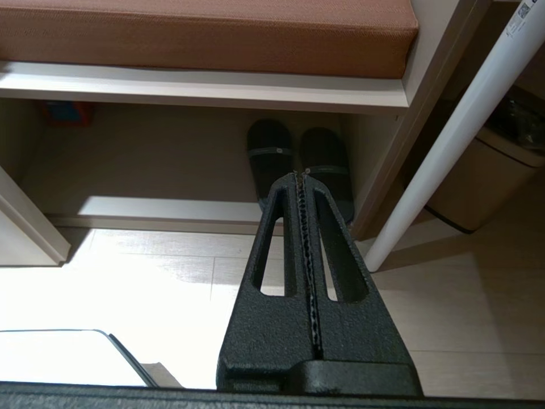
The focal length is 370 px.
Q1. Calculate the distance from point 76,150 to the bin located at 487,165.
A1. The distance separating point 76,150 and the bin located at 487,165 is roughly 94 cm.

Q2. Calculate the distance from point 297,155 to point 512,163.
A2. The distance separating point 297,155 and point 512,163 is roughly 46 cm.

Q3. Calculate the distance from point 432,131 to point 141,266.
A3. The distance separating point 432,131 and point 141,266 is roughly 72 cm.

